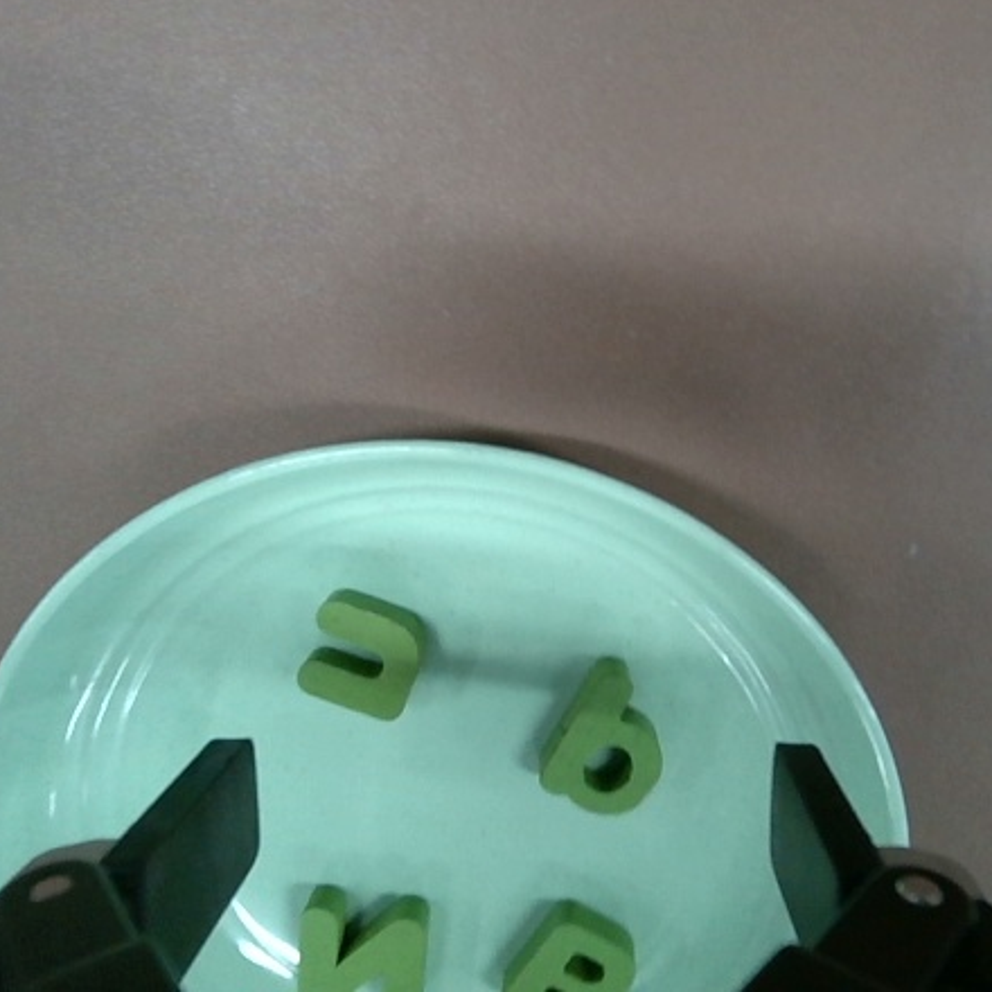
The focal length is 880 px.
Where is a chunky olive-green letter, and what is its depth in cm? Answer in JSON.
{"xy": [388, 952], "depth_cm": 20.8}
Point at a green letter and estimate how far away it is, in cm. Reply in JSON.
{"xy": [364, 686], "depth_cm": 18.9}
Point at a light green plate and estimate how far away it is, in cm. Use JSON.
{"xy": [539, 564], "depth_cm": 18.8}
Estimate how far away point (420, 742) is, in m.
0.201
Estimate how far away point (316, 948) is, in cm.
20.8
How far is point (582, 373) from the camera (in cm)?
18.4
